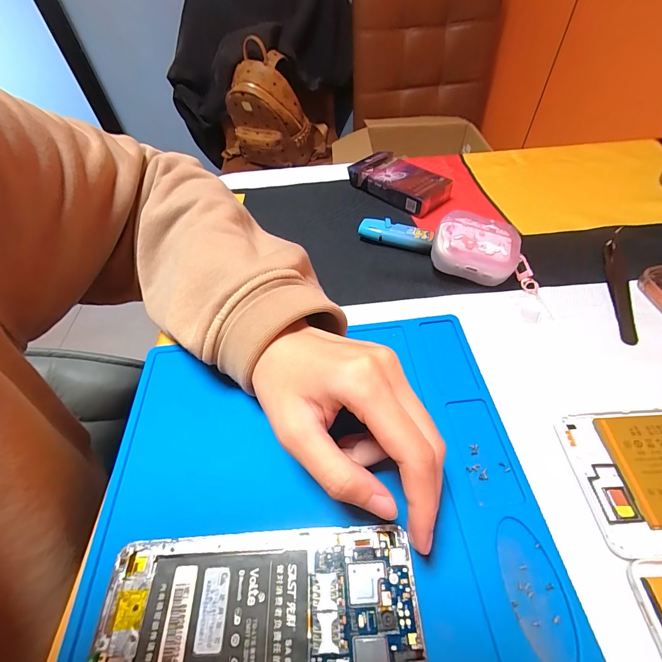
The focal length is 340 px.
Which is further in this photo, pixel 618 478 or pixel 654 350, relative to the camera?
pixel 654 350

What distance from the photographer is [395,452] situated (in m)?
0.136

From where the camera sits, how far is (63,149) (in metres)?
0.231

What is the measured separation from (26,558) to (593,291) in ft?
1.461

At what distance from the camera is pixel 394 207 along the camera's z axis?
351mm

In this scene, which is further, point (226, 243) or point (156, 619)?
point (226, 243)

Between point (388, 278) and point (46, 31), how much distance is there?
1.776m

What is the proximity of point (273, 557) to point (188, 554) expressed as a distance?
4.2 centimetres

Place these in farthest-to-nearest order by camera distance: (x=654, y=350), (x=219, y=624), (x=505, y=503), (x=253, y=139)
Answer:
1. (x=253, y=139)
2. (x=654, y=350)
3. (x=505, y=503)
4. (x=219, y=624)

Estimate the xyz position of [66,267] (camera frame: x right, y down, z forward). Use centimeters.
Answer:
(-20.7, -5.0, 26.4)

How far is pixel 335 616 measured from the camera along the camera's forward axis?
0.145m

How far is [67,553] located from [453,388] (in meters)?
0.290

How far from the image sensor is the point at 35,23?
121.2 cm

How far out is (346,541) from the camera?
162 mm

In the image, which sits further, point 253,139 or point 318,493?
point 253,139

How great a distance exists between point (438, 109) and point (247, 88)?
0.585 metres

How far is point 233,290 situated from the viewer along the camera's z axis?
0.201 m

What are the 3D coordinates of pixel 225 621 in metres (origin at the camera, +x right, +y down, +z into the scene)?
(-0.047, 0.128, 0.149)

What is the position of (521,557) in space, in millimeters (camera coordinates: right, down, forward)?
(91, 108, 160)

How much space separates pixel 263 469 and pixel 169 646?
81 millimetres

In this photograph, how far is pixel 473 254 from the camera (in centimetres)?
25.7

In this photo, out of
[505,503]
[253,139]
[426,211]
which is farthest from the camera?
[253,139]

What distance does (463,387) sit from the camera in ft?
0.712
